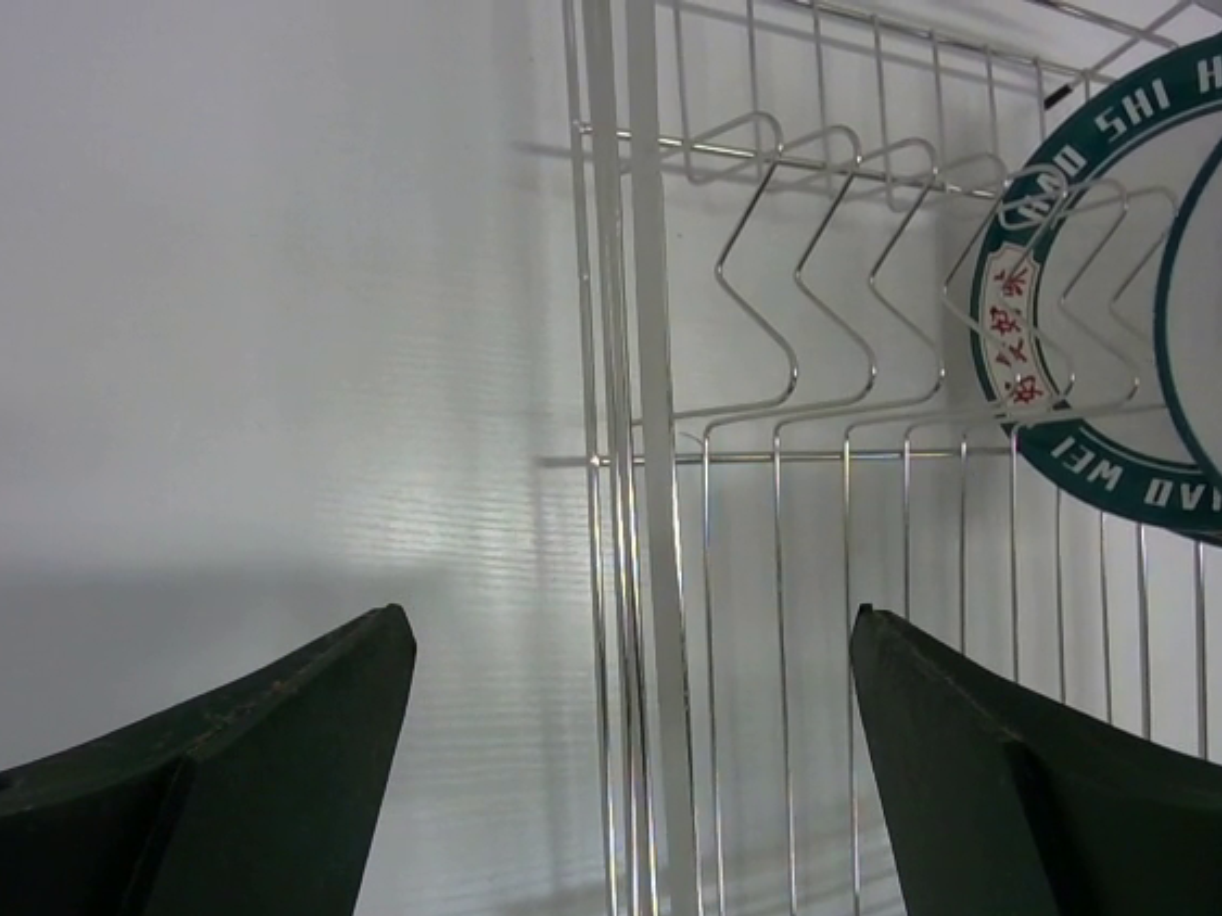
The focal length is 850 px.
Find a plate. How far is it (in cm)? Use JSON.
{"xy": [1151, 129], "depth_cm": 32.5}
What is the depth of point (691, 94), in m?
0.320
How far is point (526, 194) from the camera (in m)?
0.291
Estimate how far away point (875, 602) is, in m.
0.356
